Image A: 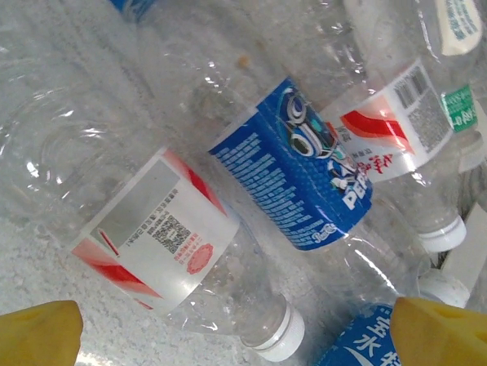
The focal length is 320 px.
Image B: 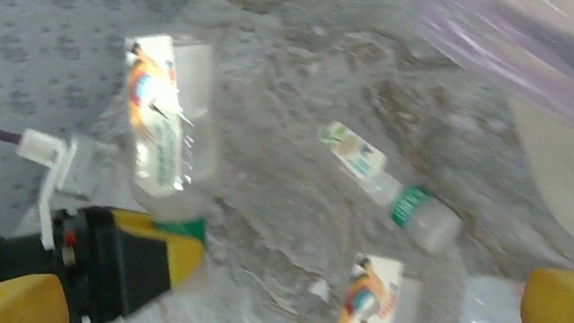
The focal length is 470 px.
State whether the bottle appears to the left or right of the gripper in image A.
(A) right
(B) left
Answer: A
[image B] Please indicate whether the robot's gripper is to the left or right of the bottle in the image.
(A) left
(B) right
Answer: A
